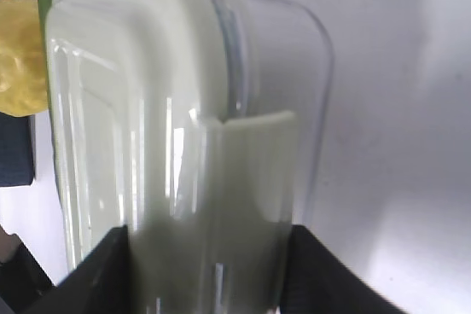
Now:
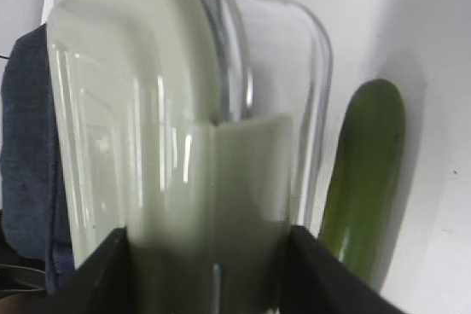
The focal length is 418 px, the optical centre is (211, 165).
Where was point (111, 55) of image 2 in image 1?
moved
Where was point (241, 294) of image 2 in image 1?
moved
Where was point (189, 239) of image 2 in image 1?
moved
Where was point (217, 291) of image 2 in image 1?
moved
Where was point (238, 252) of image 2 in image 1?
moved
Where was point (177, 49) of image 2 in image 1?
moved
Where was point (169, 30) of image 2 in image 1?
moved
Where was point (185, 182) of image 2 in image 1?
moved
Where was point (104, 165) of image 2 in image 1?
moved
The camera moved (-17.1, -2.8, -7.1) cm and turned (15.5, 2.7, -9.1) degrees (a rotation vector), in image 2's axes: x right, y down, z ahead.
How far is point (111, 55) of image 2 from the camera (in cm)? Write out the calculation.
Same point in image 1: it moved, so can't triangulate
Depth by eye ≈ 10.6 cm
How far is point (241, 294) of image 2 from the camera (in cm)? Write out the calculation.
Same point in image 1: it moved, so can't triangulate
Depth by eye ≈ 10.0 cm
